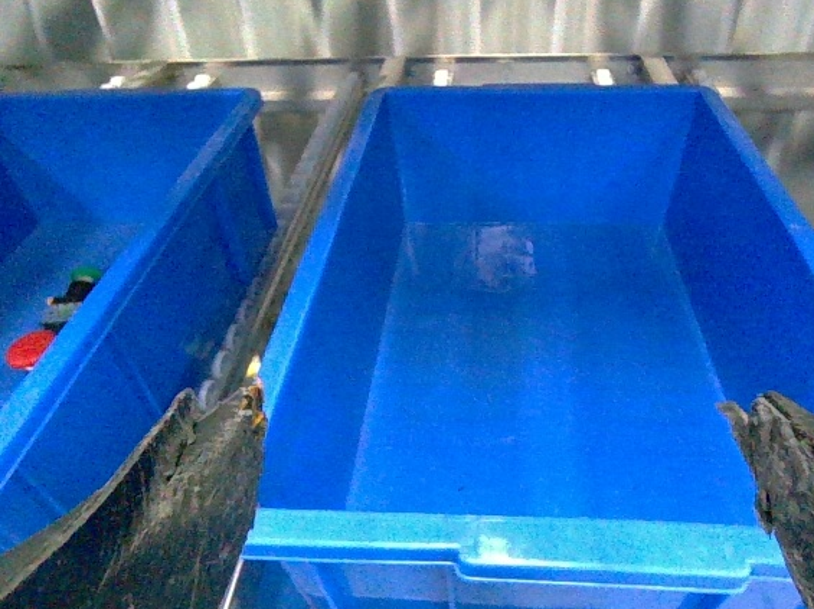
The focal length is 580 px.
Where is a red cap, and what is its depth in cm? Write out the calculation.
Pixel: (26, 350)
Edge pixels: (13, 368), (41, 330)
Size in the image = √((41 - 13)² + (368 - 330)²) = 47 px
True size ≈ 4.4 cm
Depth = focal length · true size / size in the image = 580 · 4.4 / 47 = 54.3 cm
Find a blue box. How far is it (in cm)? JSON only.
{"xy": [545, 274], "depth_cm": 65.9}
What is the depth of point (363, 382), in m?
0.52
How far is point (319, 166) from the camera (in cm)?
84.7
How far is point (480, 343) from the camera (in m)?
0.58
